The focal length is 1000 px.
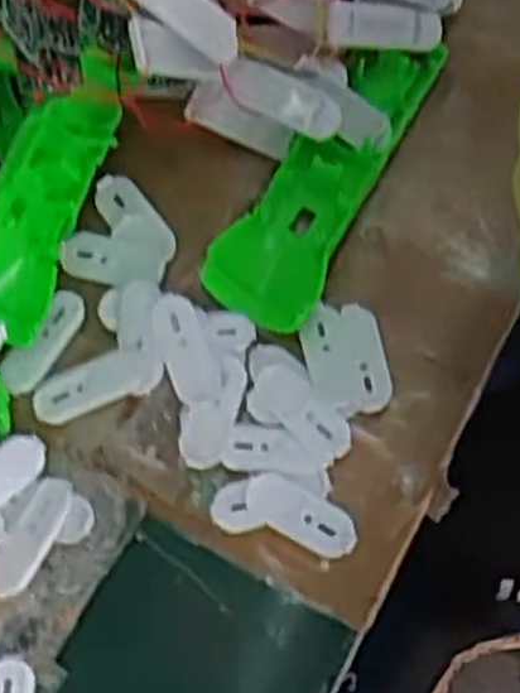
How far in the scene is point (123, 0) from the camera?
387 millimetres

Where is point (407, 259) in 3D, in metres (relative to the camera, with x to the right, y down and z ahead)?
(0.068, -0.040, 0.458)

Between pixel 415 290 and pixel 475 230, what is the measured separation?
1.64 inches

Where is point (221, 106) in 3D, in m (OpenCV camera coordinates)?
(-0.017, -0.107, 0.440)

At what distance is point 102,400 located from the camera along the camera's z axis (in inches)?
17.09

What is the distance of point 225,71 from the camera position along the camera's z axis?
0.43m

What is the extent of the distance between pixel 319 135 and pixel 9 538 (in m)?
0.22

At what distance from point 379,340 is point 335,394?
0.107ft

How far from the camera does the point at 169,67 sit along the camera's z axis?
0.41 m

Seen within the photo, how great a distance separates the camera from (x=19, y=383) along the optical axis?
1.439 ft

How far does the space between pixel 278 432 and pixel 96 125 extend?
15.3 cm

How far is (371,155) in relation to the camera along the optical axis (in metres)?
0.46

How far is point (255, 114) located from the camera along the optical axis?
1.453 ft

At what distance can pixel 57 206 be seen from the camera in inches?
17.20

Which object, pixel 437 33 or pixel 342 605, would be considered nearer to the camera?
pixel 342 605

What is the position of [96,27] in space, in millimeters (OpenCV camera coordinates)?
(-66, -129, 397)

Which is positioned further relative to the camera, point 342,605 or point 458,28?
point 458,28

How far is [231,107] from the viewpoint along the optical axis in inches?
17.36

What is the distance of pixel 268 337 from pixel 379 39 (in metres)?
0.15

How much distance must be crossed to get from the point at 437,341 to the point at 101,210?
167mm

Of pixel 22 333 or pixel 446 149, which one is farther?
pixel 446 149
